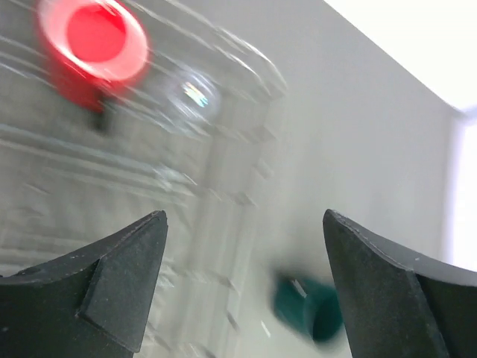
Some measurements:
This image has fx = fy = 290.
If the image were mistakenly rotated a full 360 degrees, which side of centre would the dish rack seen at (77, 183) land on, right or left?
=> left
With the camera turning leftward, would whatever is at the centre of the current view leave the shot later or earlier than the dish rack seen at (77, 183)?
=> earlier
